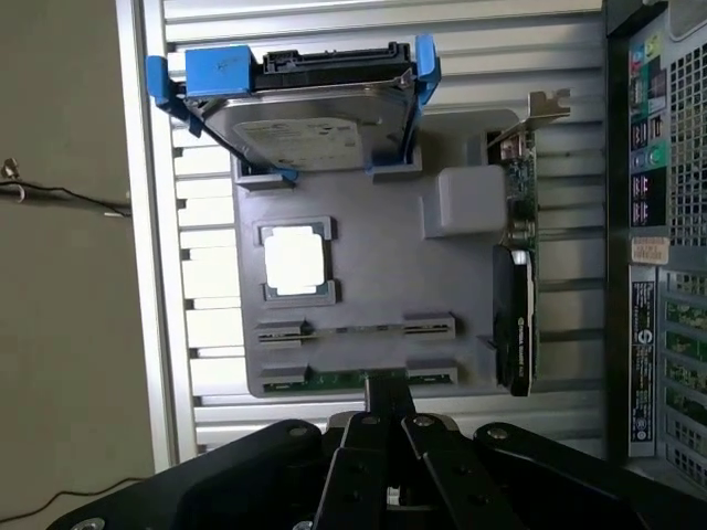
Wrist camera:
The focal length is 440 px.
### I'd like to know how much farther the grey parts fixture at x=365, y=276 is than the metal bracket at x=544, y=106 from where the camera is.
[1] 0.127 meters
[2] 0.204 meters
1

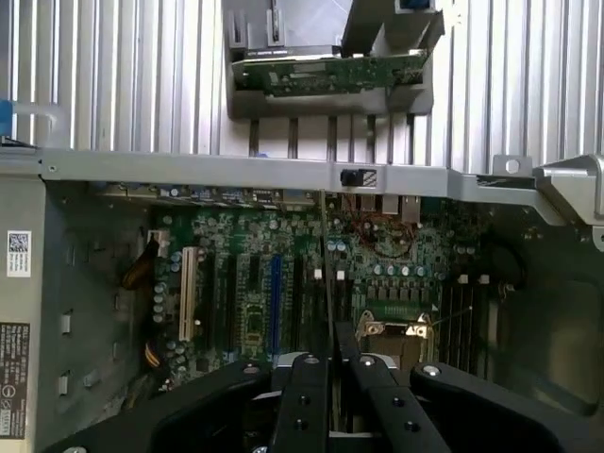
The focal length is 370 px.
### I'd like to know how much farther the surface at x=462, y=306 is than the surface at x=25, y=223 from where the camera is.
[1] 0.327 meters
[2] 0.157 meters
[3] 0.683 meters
2

